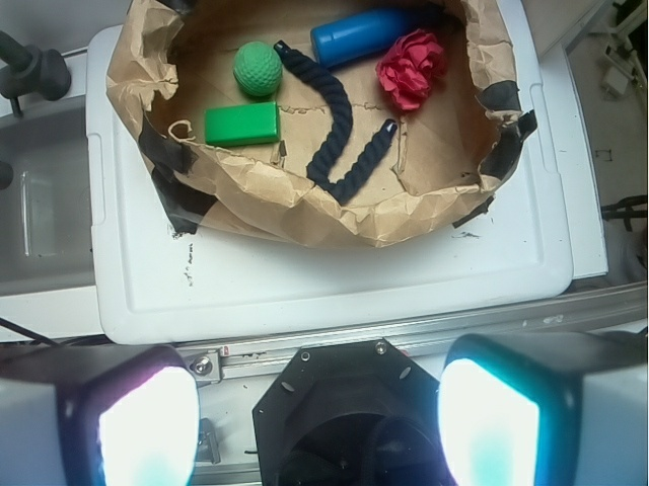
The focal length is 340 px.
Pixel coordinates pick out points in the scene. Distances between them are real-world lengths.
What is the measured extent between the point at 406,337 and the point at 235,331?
0.145m

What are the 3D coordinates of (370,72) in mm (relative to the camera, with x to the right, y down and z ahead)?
(56, -157, 293)

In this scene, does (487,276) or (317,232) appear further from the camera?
(487,276)

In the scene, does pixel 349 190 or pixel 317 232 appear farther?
pixel 349 190

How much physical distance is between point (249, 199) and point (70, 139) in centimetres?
24.5

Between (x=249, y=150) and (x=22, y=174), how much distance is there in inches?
8.95

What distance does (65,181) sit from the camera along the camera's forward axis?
29.9cm

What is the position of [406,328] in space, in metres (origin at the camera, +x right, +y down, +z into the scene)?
(0.083, 0.068, 0.282)

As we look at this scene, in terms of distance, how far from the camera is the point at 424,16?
268mm

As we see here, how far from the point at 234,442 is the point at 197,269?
152 mm

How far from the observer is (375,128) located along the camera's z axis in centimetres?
29.2

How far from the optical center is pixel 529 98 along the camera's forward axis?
0.953ft

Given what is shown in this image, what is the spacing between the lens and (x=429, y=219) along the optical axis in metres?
0.176

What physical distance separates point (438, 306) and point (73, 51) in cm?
42.3

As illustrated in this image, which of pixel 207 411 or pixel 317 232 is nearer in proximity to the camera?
pixel 317 232

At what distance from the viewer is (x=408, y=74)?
0.828ft

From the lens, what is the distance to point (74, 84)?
303 millimetres

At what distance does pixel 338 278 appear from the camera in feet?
0.935

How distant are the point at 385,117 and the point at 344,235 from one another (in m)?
0.168

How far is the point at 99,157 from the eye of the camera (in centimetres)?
29.6

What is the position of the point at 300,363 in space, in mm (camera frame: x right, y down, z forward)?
(-6, 91, 260)
